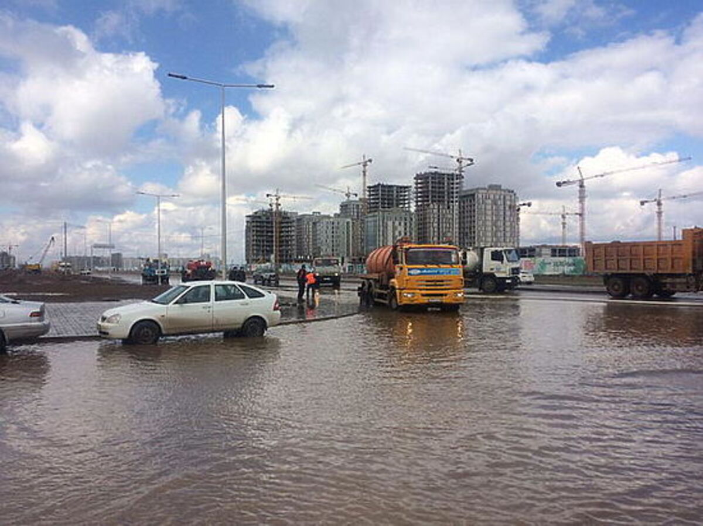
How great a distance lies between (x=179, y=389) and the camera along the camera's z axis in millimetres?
8438

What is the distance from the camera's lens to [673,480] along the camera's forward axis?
4902 millimetres

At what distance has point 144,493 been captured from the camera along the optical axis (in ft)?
15.3

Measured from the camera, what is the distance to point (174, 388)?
28.0 feet

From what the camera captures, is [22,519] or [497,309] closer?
[22,519]

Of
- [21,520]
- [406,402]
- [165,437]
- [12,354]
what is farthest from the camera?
[12,354]

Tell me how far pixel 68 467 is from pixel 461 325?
43.4ft

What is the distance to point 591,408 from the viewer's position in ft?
23.8

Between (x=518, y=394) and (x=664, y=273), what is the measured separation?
71.8 feet

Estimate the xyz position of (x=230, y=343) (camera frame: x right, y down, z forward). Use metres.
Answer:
(-2.74, 1.83, 13.47)

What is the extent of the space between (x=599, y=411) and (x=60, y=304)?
23808 mm

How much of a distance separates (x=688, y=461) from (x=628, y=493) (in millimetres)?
1077

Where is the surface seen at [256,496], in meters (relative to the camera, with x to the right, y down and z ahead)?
(-0.73, 1.81, 4.60)

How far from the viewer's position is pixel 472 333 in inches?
588

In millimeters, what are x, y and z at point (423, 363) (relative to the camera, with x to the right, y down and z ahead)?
(1269, 1781, 10516)

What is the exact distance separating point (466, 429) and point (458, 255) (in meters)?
15.6

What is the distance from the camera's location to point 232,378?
30.6ft

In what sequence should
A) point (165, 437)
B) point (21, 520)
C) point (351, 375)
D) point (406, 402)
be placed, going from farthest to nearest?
1. point (351, 375)
2. point (406, 402)
3. point (165, 437)
4. point (21, 520)

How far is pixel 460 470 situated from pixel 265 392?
12.3 feet

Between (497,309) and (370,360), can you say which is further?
(497,309)

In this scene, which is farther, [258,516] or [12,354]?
[12,354]

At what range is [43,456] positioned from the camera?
18.2 ft

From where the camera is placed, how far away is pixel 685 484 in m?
4.81
